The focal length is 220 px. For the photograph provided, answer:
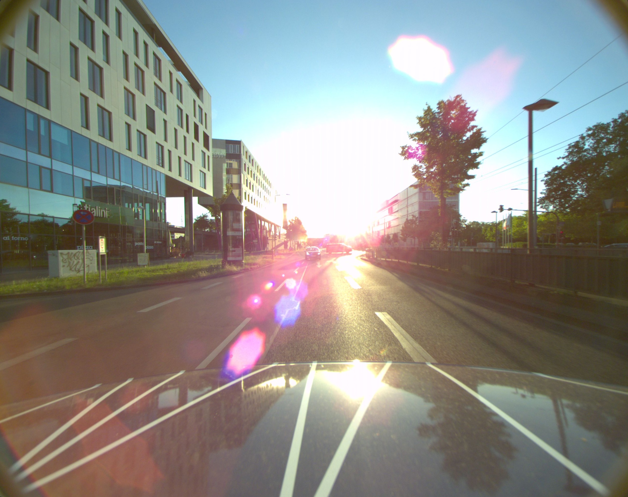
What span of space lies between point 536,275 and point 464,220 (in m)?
81.5

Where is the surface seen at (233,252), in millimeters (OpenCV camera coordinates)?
(-5599, 89, 15049)

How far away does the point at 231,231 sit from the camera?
48.6 ft

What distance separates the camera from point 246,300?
719cm

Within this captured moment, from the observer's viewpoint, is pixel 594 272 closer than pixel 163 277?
Yes

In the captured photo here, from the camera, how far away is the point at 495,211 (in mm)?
21427

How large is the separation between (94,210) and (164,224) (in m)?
8.67

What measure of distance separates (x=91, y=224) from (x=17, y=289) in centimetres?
392

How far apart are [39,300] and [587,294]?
1484 cm

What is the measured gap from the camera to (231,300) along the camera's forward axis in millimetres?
7103

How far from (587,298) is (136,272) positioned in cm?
1759

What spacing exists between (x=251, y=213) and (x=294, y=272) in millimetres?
60121

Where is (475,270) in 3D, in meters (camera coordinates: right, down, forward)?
(5.26, 0.63, 7.24)

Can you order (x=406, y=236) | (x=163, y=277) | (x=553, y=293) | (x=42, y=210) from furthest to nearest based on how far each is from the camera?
(x=406, y=236) → (x=42, y=210) → (x=163, y=277) → (x=553, y=293)

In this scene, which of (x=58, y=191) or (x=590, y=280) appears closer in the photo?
(x=590, y=280)

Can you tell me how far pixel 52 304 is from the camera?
6885mm

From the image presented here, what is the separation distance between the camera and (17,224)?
69.8 feet

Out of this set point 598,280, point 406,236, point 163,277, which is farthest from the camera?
point 406,236

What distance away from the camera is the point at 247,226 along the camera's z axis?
77.0 m

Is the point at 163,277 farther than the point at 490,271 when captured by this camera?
Yes

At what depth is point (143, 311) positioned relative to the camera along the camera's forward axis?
6.14 metres

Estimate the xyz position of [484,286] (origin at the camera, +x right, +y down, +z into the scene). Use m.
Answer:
(5.13, 1.07, 6.69)

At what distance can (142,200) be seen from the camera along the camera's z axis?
77.9 ft
